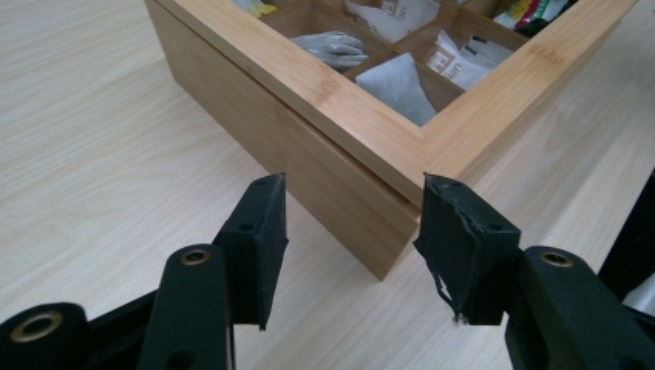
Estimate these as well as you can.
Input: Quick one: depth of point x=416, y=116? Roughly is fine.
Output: The depth is 180 mm.
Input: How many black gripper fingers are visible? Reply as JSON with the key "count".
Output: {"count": 2}
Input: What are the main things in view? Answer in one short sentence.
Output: A wooden box with compartments holding small packets sits on a pale wood-grain surface, with black gripper fingers in front.
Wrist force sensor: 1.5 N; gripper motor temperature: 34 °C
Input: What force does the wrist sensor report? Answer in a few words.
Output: 1.5 N
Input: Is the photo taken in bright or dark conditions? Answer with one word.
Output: Bright
